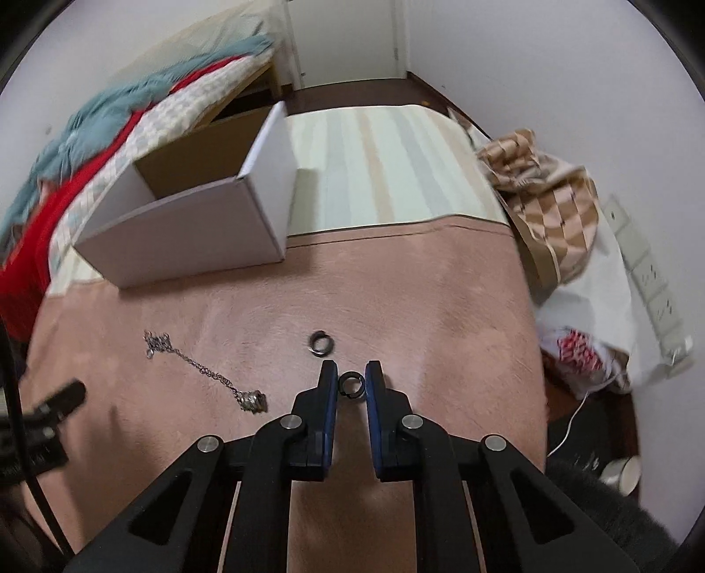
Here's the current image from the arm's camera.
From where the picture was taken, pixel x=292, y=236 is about 190 mm away.
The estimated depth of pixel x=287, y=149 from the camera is 198 mm.
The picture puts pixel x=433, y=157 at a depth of 225 mm.
